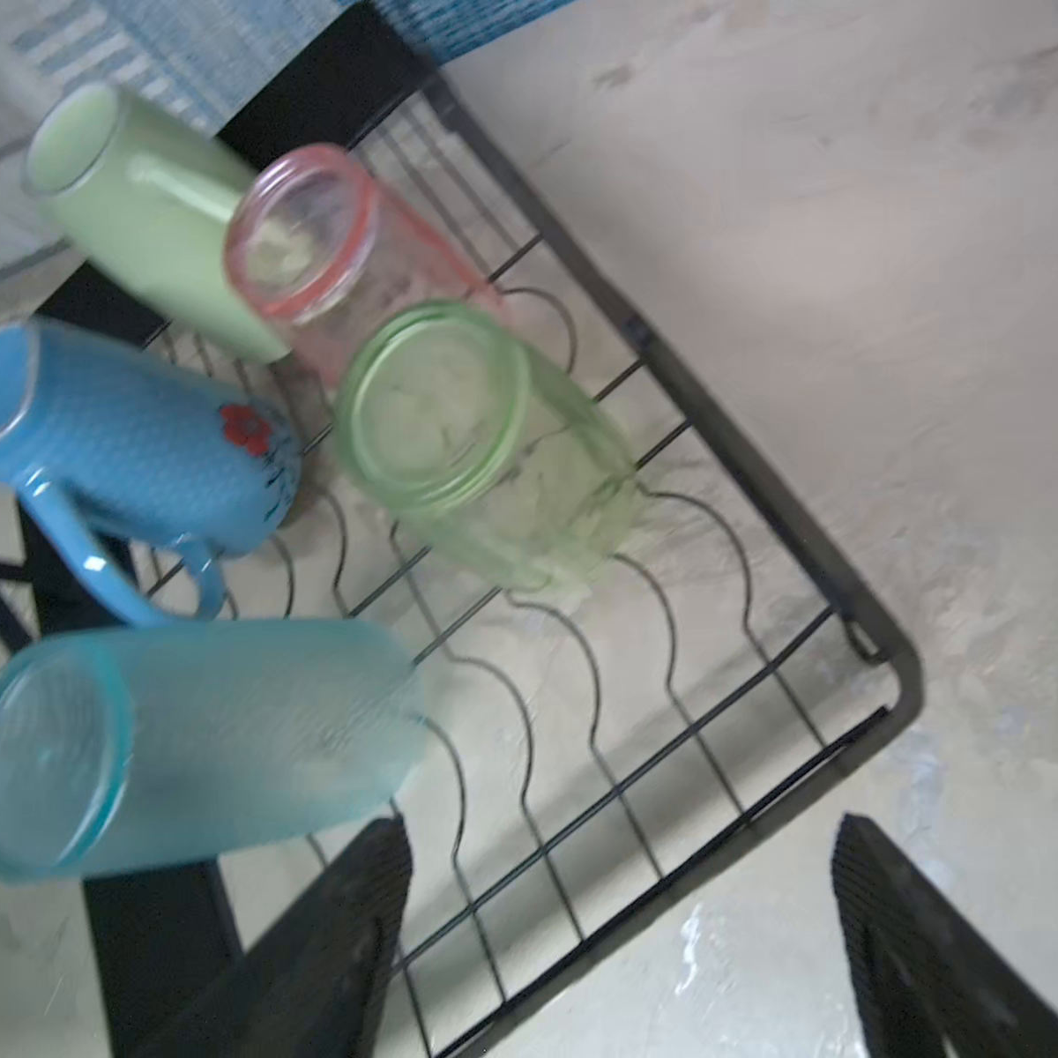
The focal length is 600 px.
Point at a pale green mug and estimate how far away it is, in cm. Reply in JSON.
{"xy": [148, 211], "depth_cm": 25.8}
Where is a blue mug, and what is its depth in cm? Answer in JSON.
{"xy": [130, 450], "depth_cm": 23.6}
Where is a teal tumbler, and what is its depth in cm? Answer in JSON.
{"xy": [187, 741], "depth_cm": 16.5}
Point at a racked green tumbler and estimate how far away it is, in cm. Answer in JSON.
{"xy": [478, 450], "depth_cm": 17.4}
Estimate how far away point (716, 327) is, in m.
0.281
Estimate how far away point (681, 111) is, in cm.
31.9
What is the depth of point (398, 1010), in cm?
24.9
